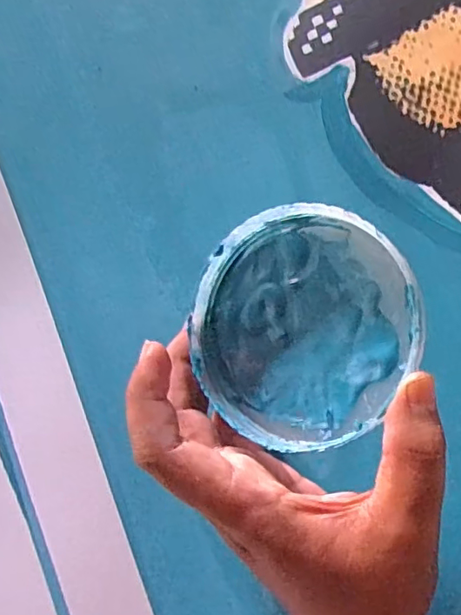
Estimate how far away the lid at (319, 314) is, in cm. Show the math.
Endpoints: (305, 203), (305, 453)
True size ≈ 9.7 cm
Size in pixels = 453 − 203 = 250 px
Focal length ≈ 560 px
Depth = focal length × true size ÷ size in pixels = 560 × 9.7 ÷ 250 = 21.7 cm
